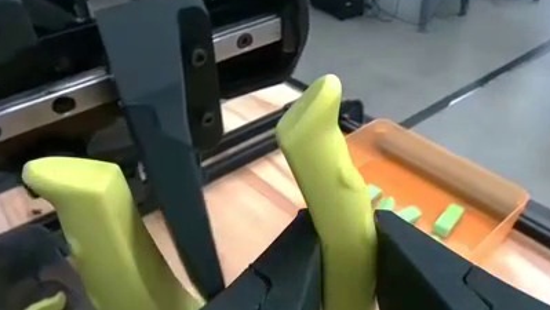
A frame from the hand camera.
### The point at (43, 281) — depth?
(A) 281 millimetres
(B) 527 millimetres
(B)

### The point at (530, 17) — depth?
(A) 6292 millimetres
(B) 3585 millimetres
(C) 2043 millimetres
(B)

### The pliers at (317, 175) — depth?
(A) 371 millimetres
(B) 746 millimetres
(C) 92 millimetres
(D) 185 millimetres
(C)

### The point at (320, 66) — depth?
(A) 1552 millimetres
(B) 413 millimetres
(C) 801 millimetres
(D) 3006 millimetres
(D)

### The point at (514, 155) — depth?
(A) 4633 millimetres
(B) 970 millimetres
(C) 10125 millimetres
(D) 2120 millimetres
(D)

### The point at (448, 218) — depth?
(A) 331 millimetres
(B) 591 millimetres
(B)

